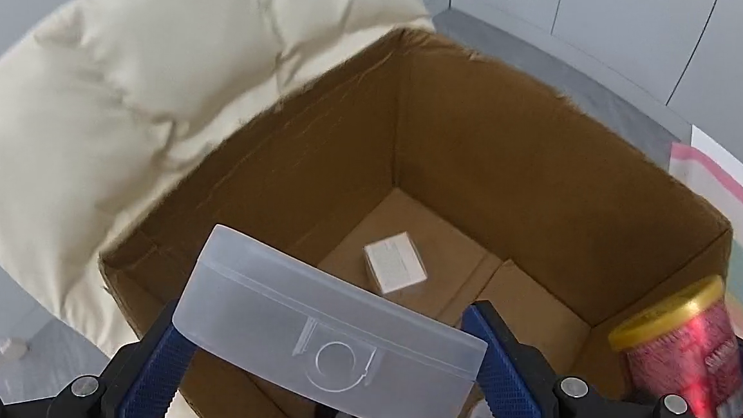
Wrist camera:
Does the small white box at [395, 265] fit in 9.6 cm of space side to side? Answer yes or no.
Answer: yes
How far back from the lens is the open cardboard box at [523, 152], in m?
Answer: approximately 0.274 m
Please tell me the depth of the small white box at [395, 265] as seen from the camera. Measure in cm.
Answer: approximately 33.9 cm
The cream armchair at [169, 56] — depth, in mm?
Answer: approximately 302 mm
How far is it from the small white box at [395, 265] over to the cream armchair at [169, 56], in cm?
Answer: approximately 26.6 cm
